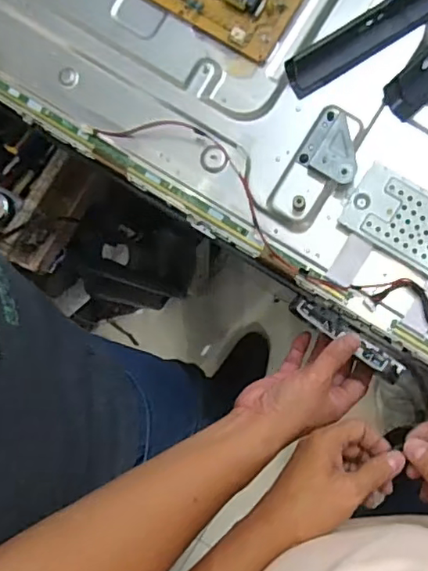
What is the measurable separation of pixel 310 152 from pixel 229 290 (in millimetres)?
785

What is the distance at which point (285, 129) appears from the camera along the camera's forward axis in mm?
559

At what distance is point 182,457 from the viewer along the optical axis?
1.352 ft

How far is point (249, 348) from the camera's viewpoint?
1.320 meters

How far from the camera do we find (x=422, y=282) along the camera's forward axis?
50.4 centimetres

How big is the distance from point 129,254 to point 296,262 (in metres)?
0.718

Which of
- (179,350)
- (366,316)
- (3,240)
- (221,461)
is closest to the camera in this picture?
(221,461)

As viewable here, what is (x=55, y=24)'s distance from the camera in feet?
2.064

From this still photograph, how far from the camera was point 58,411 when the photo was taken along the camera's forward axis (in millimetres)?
470

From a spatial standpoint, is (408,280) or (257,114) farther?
(257,114)

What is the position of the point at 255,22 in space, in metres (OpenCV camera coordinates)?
(0.044, -0.251, 0.584)

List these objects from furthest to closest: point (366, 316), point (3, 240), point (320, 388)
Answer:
1. point (3, 240)
2. point (366, 316)
3. point (320, 388)

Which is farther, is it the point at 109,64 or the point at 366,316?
the point at 109,64

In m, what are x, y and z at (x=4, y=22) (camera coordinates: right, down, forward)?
(-0.207, -0.260, 0.642)

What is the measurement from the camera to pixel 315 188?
0.544 m

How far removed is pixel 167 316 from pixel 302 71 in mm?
871

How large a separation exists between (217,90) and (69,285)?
81.6cm

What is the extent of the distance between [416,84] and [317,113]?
98mm

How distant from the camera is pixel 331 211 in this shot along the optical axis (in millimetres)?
540

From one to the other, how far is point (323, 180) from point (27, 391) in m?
0.324

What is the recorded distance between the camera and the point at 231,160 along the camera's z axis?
567 millimetres

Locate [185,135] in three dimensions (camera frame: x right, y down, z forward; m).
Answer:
(-0.025, -0.143, 0.582)
